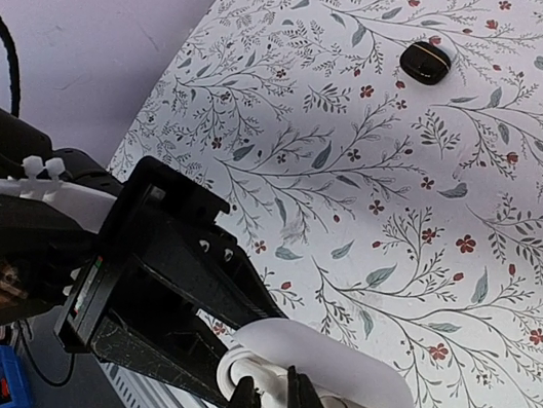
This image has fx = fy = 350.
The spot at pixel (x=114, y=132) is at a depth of 65.4 centimetres.
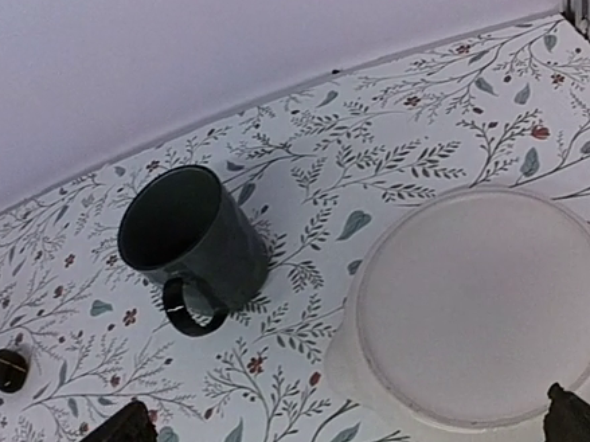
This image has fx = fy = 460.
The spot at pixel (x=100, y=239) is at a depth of 47.7 centimetres.
